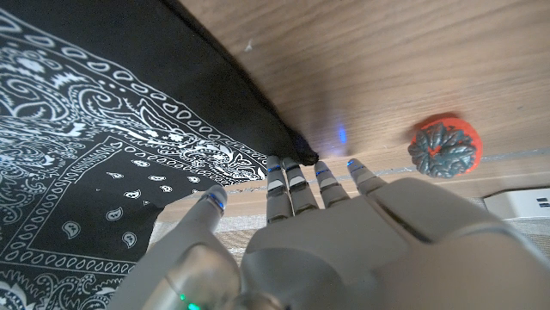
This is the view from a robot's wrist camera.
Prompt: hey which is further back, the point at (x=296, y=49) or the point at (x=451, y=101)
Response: point at (x=451, y=101)

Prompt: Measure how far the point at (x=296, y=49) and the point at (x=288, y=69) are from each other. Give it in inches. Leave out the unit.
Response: 0.4

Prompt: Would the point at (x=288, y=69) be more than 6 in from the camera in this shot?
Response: Nope.

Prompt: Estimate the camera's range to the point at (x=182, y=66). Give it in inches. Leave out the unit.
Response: 3.4

